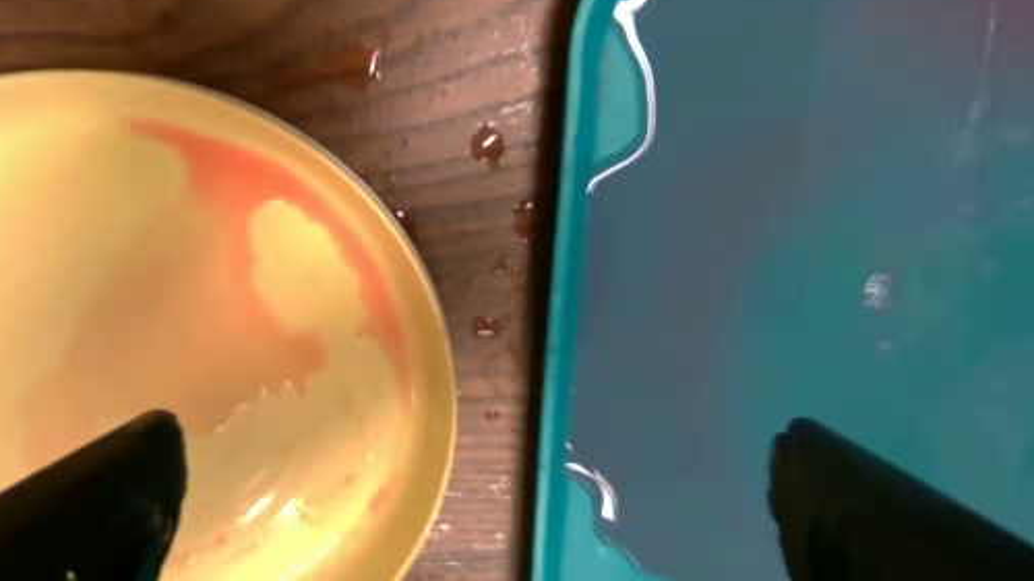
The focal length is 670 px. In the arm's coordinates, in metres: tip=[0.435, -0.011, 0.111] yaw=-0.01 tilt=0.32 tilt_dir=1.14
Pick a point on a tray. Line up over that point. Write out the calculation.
Tray: at (850, 209)
Spot straight below the gripper: (433, 283)
Error right in the picture ≈ 0.141 m
Error up in the picture ≈ 0.014 m
Picture right, in the arm's axes = (cos(yaw), sin(yaw)) = (cos(-0.01), sin(-0.01)) = (1.000, -0.010)
Picture up, in the arm's axes = (-sin(yaw), cos(yaw)) = (0.010, 1.000)
Move = error right · picture right + error up · picture up = 0.141 · (1.000, -0.010) + 0.014 · (0.010, 1.000) = (0.141, 0.013) m
New position = tip + move = (0.435, -0.011) + (0.141, 0.013) = (0.576, 0.002) m
Distance to move = √(0.141² + 0.013²) = 0.142 m
Lined up to begin with (within 0.02 m)? 0.142 ≥ 0.02, so no
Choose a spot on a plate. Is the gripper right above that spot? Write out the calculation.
Plate: at (65, 292)
Spot straight below the gripper: (433, 283)
Error right in the picture ≈ -0.104 m
Error up in the picture ≈ -0.006 m
Picture right, in the arm's axes = (cos(yaw), sin(yaw)) = (cos(-0.01), sin(-0.01)) = (1.000, -0.010)
Picture up, in the arm's axes = (-sin(yaw), cos(yaw)) = (0.010, 1.000)
Move = error right · picture right + error up · picture up = -0.104 · (1.000, -0.010) + (-0.006) · (0.010, 1.000) = (-0.104, -0.005) m
New position = tip + move = (0.435, -0.011) + (-0.104, -0.005) = (0.331, -0.016) m
Distance to move = √((-0.104)² + (-0.005)²) = 0.104 m
Lined up (within 0.02 m)? 0.104 ≥ 0.02, so no
